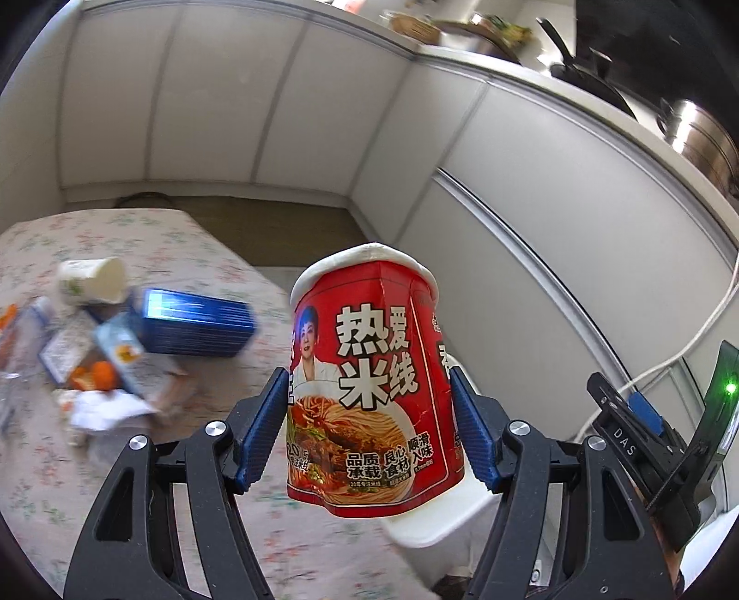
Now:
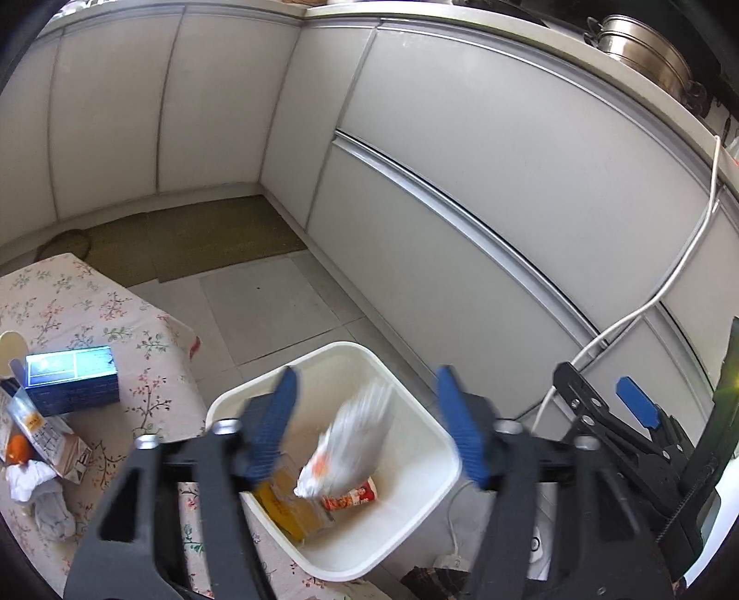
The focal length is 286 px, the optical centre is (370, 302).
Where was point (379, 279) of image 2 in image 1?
[455, 309]
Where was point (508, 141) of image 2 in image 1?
[587, 211]
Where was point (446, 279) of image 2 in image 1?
[516, 319]
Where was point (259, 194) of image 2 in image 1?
[344, 208]
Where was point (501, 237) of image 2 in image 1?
[569, 291]
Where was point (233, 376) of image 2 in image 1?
hidden
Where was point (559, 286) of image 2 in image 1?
[608, 338]
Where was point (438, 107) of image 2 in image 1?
[534, 170]
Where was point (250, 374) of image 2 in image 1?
hidden
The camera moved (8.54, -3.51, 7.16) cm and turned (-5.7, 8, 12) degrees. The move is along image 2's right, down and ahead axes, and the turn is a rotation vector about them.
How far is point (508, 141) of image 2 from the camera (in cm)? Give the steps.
Same point in image 1: (587, 211)
Lens distortion: too large to triangulate
Estimated depth ≈ 35.4 cm
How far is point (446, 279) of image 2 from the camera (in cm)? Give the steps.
Same point in image 1: (516, 319)
Lens distortion: too large to triangulate
Estimated depth ≈ 51.4 cm
